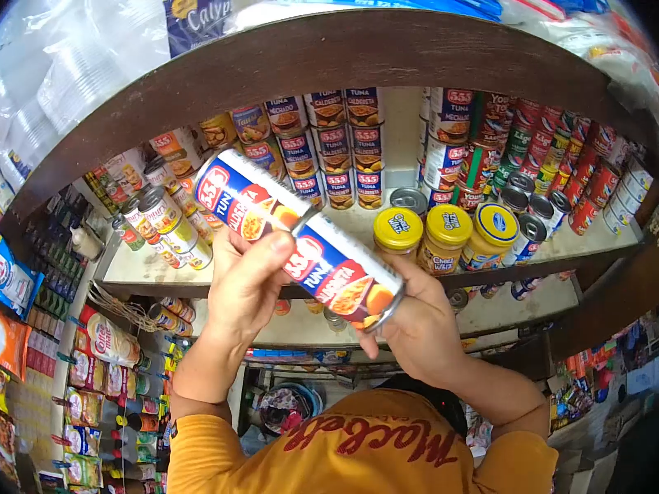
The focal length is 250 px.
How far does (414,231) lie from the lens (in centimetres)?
28.5

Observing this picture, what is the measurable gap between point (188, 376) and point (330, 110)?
0.38 m

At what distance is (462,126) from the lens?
24.9 cm

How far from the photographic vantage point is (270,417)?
1086mm

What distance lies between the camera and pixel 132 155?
28.8 cm

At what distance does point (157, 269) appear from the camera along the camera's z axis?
441mm

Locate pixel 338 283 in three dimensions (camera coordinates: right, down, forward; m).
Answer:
(0.006, 0.024, 0.165)

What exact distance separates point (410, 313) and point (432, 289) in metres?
0.03

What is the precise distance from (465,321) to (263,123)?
0.69 m

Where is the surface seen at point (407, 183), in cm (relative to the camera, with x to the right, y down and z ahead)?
(14.5, -11.8, 44.6)

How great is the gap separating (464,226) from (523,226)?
120 millimetres

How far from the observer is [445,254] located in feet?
0.98

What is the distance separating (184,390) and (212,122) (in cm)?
37.0

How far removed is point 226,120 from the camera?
305mm

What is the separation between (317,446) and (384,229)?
0.872ft

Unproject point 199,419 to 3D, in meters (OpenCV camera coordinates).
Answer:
(-0.147, 0.201, 0.212)

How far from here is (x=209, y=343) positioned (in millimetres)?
206

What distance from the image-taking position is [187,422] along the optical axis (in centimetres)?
20.5
